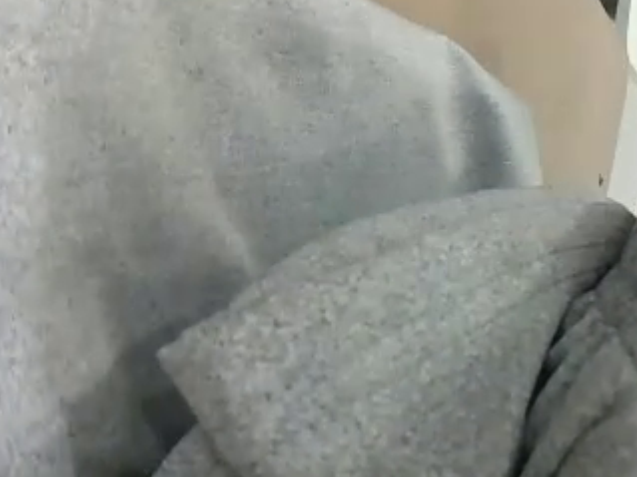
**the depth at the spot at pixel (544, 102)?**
Around 41.9 cm.

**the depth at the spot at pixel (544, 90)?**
Around 41.3 cm.

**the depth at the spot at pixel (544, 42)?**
Around 39.2 cm.

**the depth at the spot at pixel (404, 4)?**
Around 23.7 cm.

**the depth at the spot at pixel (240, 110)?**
Around 16.0 cm.

